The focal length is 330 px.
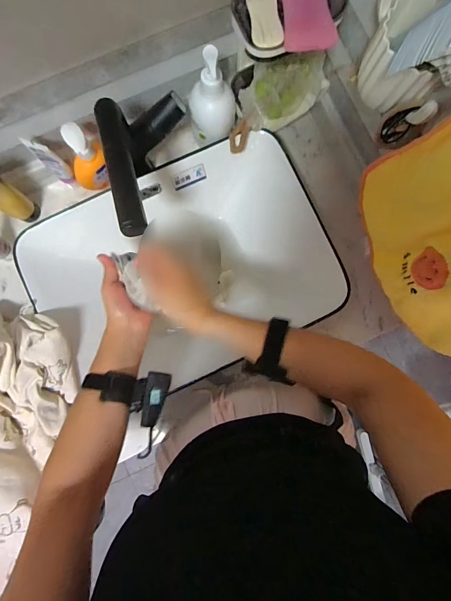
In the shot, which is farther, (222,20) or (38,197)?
(38,197)

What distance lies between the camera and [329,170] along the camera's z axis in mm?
564

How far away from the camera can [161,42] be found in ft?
1.382

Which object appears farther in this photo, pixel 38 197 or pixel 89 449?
pixel 38 197

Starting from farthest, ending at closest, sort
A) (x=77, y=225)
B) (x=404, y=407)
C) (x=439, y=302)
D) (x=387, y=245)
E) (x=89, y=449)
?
1. (x=77, y=225)
2. (x=387, y=245)
3. (x=439, y=302)
4. (x=89, y=449)
5. (x=404, y=407)

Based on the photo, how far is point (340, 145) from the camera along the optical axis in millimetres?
539

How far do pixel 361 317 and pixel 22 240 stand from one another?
0.556 m

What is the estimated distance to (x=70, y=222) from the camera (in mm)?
543

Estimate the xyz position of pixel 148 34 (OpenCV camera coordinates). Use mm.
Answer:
(-97, -334, 410)

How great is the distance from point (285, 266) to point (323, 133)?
23.1 centimetres

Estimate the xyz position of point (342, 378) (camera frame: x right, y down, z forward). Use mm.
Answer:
(119, 80, 334)

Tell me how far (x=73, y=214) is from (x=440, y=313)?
556 mm

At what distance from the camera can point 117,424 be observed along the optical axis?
0.377 meters

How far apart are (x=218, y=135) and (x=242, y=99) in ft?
0.199

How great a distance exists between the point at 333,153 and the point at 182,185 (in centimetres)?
26.2

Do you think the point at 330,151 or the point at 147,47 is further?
the point at 330,151

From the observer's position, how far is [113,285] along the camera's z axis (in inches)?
17.27

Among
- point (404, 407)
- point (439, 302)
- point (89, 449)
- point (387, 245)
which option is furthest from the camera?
point (387, 245)

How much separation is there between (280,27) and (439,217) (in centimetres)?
27.4

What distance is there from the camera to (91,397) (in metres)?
0.376

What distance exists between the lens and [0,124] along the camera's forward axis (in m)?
0.426

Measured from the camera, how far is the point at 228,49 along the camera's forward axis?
0.483 m

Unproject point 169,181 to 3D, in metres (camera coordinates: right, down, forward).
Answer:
(-0.092, -0.195, 0.538)
